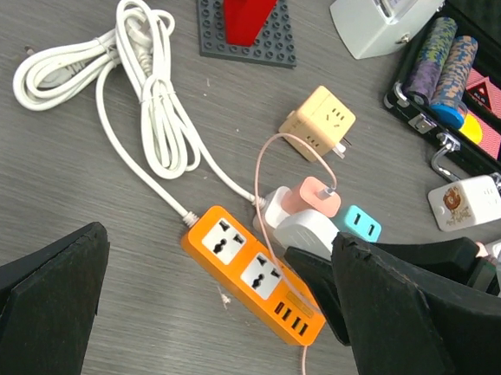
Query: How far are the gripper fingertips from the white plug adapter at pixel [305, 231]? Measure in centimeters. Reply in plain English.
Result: Measured at the fingertips, my distance to the white plug adapter at pixel [305, 231] is 12.5 centimeters.
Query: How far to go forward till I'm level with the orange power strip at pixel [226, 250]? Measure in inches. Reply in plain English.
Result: The along-axis distance from the fingertips to the orange power strip at pixel [226, 250] works out to 4.1 inches.
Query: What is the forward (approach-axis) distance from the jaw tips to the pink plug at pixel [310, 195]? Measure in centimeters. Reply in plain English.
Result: The pink plug at pixel [310, 195] lies ahead of the gripper tips, along the gripper axis, by 14.3 centimeters.
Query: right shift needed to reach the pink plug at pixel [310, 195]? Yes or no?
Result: yes
